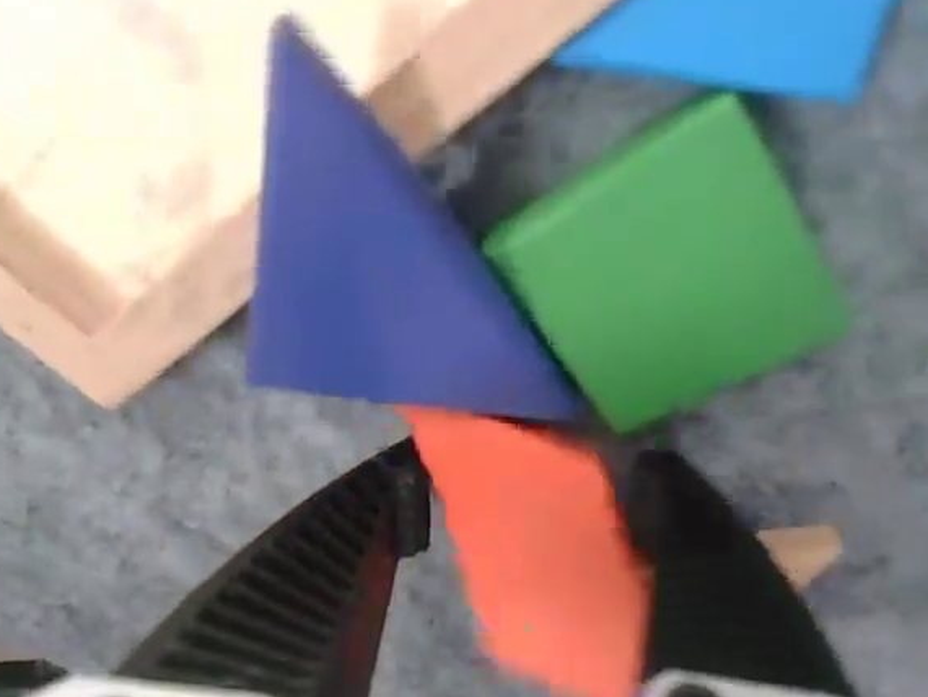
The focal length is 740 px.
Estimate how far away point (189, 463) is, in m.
0.13
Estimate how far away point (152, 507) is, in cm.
13.3
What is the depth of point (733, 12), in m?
0.08
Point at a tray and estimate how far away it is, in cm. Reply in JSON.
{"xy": [178, 303], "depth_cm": 10.0}
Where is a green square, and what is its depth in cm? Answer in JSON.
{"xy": [666, 263], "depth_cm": 9.1}
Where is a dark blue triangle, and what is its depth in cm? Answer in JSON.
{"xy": [365, 280], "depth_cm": 7.4}
